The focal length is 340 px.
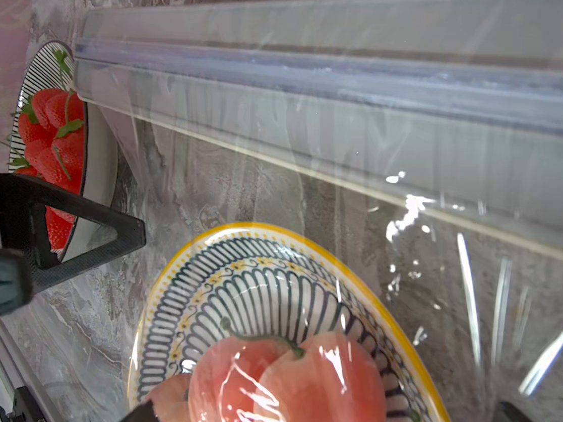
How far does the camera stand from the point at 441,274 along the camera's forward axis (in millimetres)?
133

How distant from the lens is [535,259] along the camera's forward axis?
0.367 feet

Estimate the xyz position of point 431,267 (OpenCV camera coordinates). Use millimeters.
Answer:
(64, 22, 136)

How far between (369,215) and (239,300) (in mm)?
92

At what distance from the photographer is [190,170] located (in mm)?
257

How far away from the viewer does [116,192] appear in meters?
0.33

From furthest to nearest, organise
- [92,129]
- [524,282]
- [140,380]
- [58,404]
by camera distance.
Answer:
[58,404] → [92,129] → [140,380] → [524,282]

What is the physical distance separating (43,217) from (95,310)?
161 mm

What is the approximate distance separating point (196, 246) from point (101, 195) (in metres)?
0.16

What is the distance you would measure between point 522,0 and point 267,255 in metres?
0.14

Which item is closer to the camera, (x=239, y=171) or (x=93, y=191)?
(x=239, y=171)

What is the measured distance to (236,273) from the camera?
0.19 metres

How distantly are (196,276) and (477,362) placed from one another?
0.15 metres

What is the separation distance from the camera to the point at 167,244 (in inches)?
10.70

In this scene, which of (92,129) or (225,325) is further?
(92,129)

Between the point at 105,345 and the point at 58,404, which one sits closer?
the point at 105,345

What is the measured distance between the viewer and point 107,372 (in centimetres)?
32.6

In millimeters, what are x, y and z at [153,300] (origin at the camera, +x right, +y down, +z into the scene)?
(-77, 52, 215)

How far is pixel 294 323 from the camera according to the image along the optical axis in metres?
0.17

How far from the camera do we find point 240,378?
0.15 m

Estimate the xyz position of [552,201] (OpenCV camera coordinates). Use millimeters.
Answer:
(96, -3, 110)

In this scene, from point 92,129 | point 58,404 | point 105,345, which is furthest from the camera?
point 58,404

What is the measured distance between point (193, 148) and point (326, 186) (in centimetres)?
12.2
